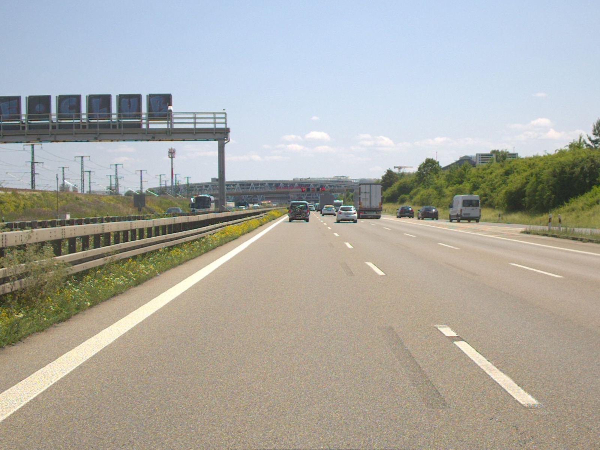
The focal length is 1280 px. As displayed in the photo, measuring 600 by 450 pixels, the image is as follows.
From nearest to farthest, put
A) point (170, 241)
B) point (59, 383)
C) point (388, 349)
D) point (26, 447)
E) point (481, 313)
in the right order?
point (26, 447) → point (59, 383) → point (388, 349) → point (481, 313) → point (170, 241)

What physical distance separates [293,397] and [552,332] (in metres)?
5.99

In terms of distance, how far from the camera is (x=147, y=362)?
1221 centimetres

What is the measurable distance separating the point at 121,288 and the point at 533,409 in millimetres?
11825

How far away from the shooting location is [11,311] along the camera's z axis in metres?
14.8

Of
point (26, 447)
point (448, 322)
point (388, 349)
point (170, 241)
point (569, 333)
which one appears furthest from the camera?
point (170, 241)

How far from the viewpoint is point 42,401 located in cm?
998

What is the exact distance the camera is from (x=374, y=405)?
9.69m

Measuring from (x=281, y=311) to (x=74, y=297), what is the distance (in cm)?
309

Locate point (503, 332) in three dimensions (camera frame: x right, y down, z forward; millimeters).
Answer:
(2441, 1273, 15377)

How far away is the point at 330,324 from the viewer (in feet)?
53.0

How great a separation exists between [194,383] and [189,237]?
980 inches

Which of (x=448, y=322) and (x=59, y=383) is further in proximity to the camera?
(x=448, y=322)

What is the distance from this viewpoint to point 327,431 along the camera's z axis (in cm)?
862

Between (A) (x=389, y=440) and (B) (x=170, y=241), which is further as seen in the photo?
(B) (x=170, y=241)

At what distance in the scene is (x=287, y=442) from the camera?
8.20 m

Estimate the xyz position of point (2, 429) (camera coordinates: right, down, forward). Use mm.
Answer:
(-1995, 1360, 8638)

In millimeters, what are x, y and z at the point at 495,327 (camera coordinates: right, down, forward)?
(2419, 1254, 15870)

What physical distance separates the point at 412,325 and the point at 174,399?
659cm

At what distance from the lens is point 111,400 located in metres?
9.90

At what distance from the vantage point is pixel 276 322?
16.4 meters

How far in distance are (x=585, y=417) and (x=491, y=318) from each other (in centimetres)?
804
